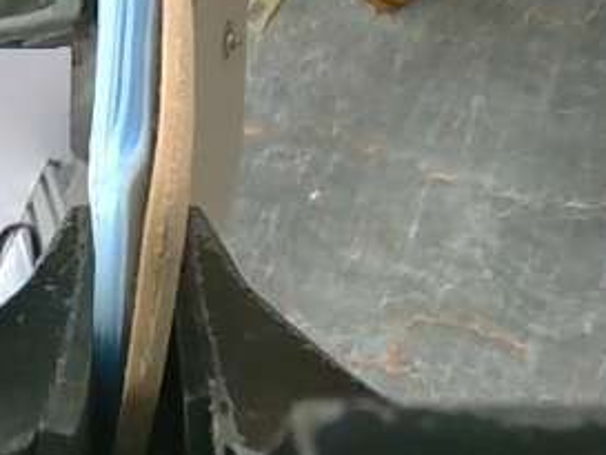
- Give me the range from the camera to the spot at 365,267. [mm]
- Around 406 millimeters
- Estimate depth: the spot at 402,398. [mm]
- Around 364 millimeters
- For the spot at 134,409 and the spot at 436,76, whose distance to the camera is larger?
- The spot at 436,76
